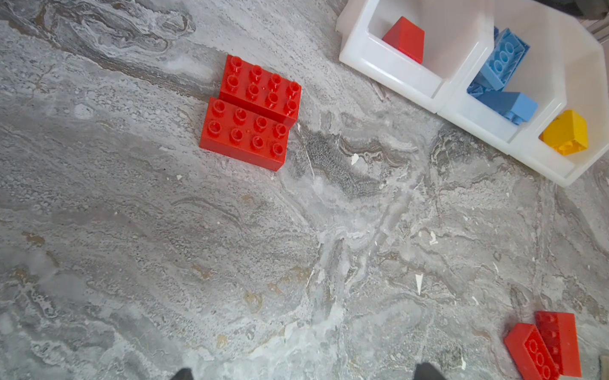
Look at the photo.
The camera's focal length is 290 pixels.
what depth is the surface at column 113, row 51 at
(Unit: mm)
It's about 217 mm away.

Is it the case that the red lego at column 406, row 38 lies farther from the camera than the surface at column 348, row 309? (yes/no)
Yes

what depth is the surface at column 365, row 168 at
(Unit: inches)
Its depth is about 11.3 in.

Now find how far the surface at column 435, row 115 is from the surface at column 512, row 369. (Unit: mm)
I get 286 mm.

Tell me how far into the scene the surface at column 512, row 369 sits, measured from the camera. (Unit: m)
The depth is 0.308 m.

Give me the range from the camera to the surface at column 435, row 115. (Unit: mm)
353 mm or so.

